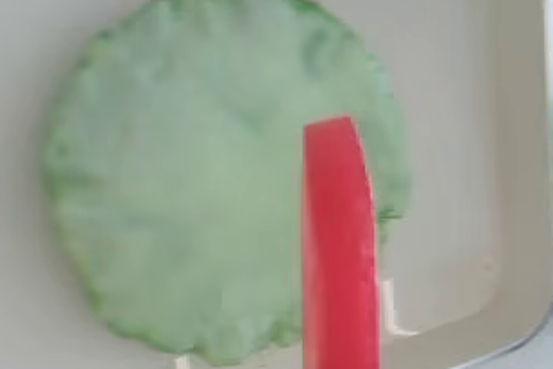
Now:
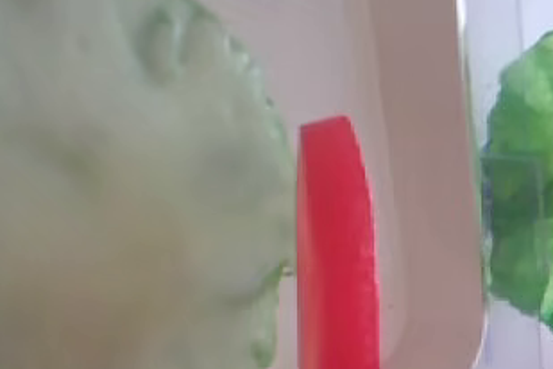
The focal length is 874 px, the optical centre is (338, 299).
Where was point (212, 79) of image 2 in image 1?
[350, 78]
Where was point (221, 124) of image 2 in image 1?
[354, 107]
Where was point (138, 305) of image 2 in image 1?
[291, 219]
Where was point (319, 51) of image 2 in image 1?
[440, 69]
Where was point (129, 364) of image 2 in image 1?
[282, 258]
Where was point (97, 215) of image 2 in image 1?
[269, 157]
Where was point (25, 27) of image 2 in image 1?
[237, 39]
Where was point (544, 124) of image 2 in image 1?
out of view
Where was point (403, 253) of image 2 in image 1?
[503, 226]
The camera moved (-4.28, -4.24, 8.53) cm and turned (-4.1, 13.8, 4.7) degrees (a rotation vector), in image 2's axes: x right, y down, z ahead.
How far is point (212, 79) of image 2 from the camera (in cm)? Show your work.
Match in image 1: (350, 78)
Lens distortion: small
With the camera's turn undone = (350, 78) rotated by (4.1, -13.8, -4.7) degrees = (112, 11)
Shift in x = 112 − 212 = -100 px
Pixels from centre = 112 − 338 = -226 px
Depth = (focal length × move right − pixels from centre × move ahead) ÷ shift = (874 × (-4.28) − (-226) × 8.53) ÷ (-100) = (-3740.72 − (-1927.78)) ÷ (-100) = -1812.94 ÷ (-100) = 18.1 cm
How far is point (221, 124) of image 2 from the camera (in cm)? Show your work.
Match in image 1: (354, 107)
Lens distortion: small
With the camera's turn undone = (354, 107) rotated by (4.1, -13.8, -4.7) degrees = (119, 42)
Shift in x = 119 − 221 = -102 px
Pixels from centre = 119 − 338 = -219 px
Depth = (focal length × move right − pixels from centre × move ahead) ÷ shift = (874 × (-4.28) − (-219) × 8.53) ÷ (-102) = (-3740.72 − (-1868.07)) ÷ (-102) = -1872.65 ÷ (-102) = 18.4 cm
